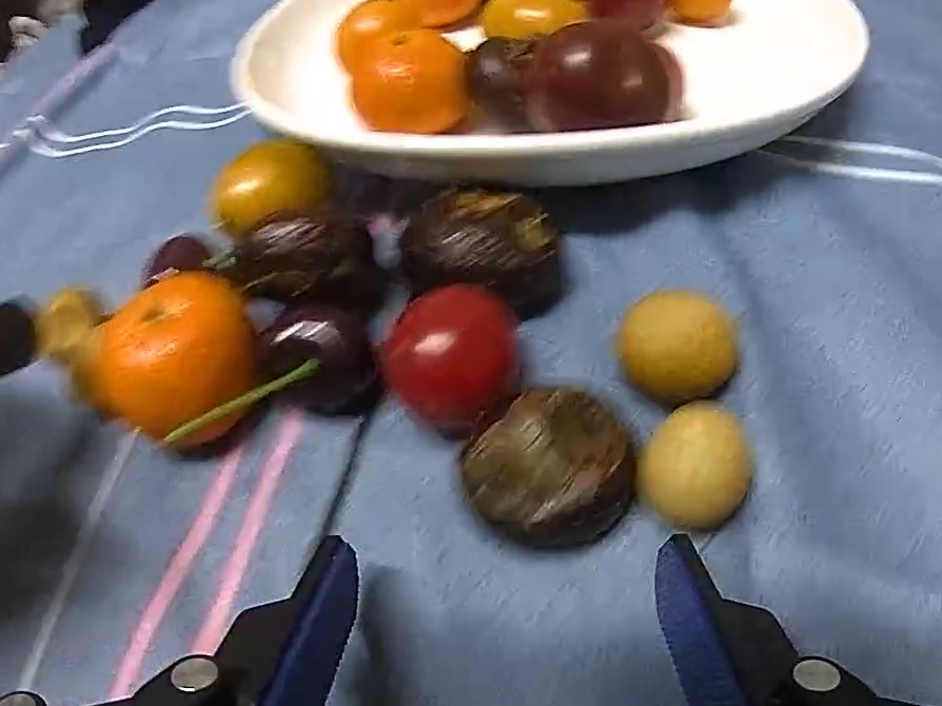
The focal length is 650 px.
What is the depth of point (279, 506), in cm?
14.6
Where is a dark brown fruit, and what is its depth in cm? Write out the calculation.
Position in the image: (546, 466)
Opposite edges: (490, 529), (618, 415)
Span in the image = √((618 - 490)² + (529 - 415)²) = 171 px
True span ≈ 3.4 cm
Distance from the camera = focal length · true span / span in the image = 650 · 3.4 / 171 = 12.9 cm
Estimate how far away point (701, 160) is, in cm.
17.0
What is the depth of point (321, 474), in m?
0.150
